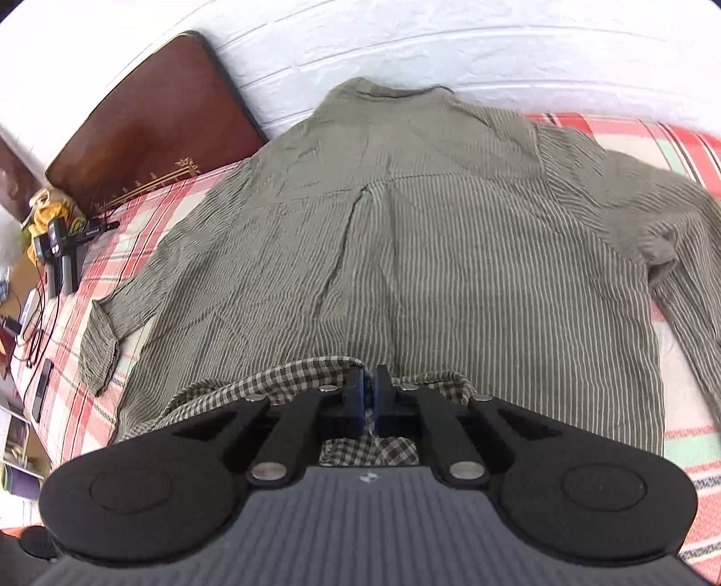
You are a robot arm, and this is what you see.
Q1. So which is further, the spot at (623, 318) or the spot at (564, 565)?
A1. The spot at (623, 318).

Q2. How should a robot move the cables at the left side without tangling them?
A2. Lift them slowly and keep them untwisted

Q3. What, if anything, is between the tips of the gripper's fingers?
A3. Checked fabric

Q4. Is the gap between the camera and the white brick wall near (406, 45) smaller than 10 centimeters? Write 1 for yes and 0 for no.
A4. 0

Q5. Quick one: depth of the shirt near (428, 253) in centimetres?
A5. 25 centimeters.

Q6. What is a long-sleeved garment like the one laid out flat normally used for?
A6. It is worn to cover the upper body and arms.

